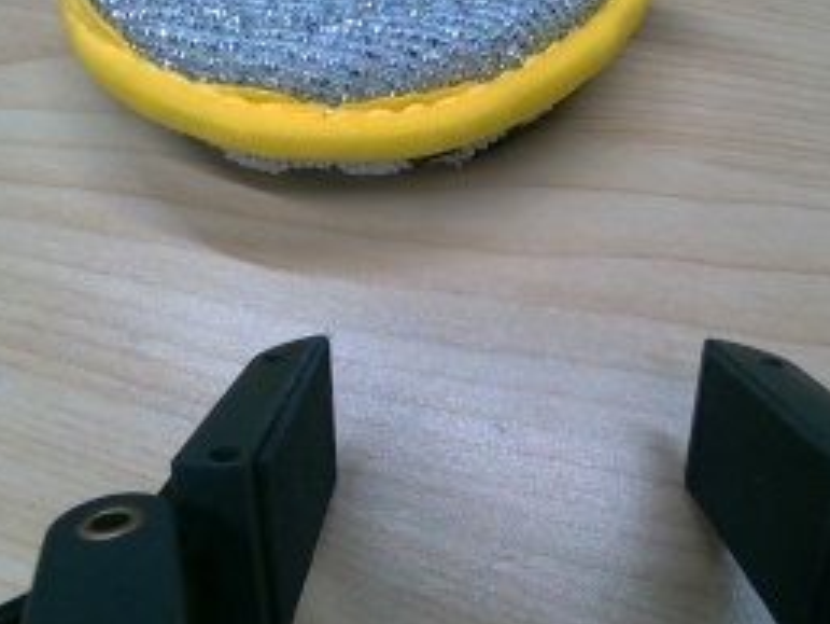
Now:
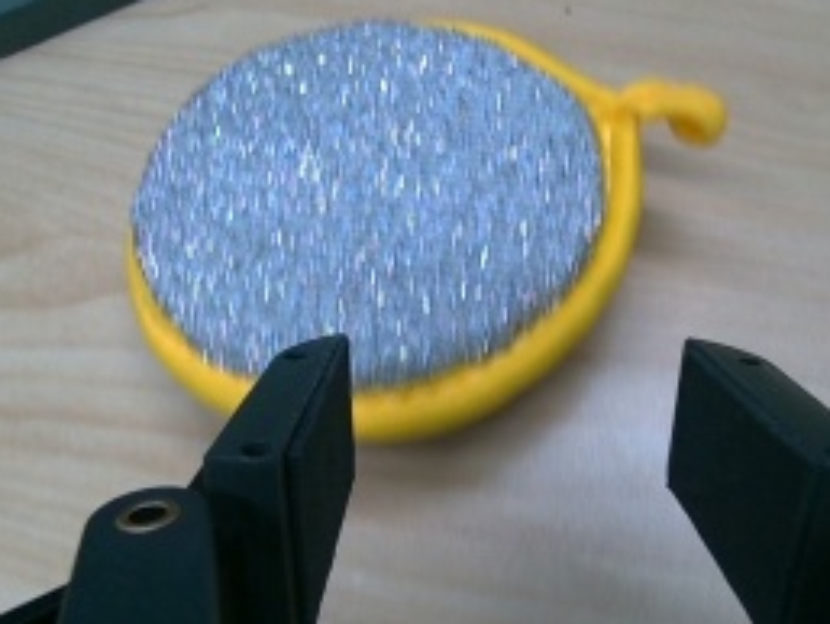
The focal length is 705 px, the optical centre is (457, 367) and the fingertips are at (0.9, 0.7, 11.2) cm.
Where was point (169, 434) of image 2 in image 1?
[102, 194]
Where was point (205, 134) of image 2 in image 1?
out of view
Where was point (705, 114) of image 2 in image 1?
out of view
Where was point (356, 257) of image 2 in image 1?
out of view
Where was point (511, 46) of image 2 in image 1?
out of view
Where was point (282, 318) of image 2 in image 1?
[251, 8]
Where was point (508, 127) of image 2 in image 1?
out of view
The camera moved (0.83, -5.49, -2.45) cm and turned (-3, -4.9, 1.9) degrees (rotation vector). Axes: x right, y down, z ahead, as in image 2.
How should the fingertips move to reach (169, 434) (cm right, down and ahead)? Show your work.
Match in image 1: (102, 194)
Lens distortion: small
With the camera's turn undone = (102, 194) rotated by (3, 4.9, -1.9) degrees = (165, 172)
Shift in y = 172 - 434 = -262 px
Pixels from centre = 172 - 367 = -195 px
Depth = (focal length × move down - pixels from centre × move ahead) / shift = (705 × (-5.49) - (-195) × (-2.45)) / (-262) = (-3870.45 - 477.75) / (-262) = -4348.2 / (-262) = 16.6 cm
Right of the camera = (x - centre x) × depth / focal length = (169 - 457) × 16.6 / 705 = -6.8 cm
Down from the camera = (y - centre y) × depth / focal length = (434 - 367) × 16.6 / 705 = 1.6 cm
Offset = (right, down, depth) - fingertips = (-6.8, 1.6, 16.6) - (0.9, 0.7, 11.2) = (-7.7, 0.9, 5.4) cm
Would closing now pinch that exact spot? no
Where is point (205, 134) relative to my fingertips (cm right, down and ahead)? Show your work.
Match in image 1: out of view, so can't triangulate
Depth by eye ≈ 16.6 cm
Right of the camera = (x - centre x) × depth / focal length = (205 - 457) × 16.6 / 705 = -5.9 cm
Down from the camera = (y - centre y) × depth / focal length = (134 - 367) × 16.6 / 705 = -5.5 cm
Offset = (right, down, depth) - fingertips = (-5.9, -5.5, 16.6) - (0.9, 0.7, 11.2) = (-6.8, -6.2, 5.4) cm
Would closing now pinch that exact spot? no
